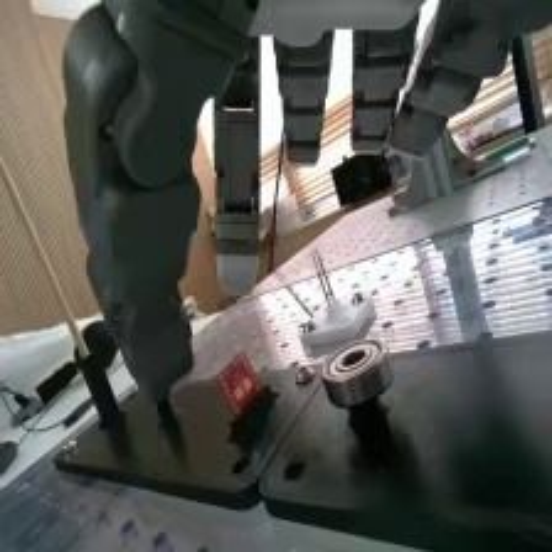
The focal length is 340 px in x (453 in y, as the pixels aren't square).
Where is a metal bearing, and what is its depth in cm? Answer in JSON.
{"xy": [358, 373], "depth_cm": 10.9}
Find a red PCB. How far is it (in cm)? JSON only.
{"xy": [240, 385], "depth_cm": 15.4}
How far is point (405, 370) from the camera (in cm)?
13.2
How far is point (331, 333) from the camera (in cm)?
20.3
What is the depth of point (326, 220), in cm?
289.8
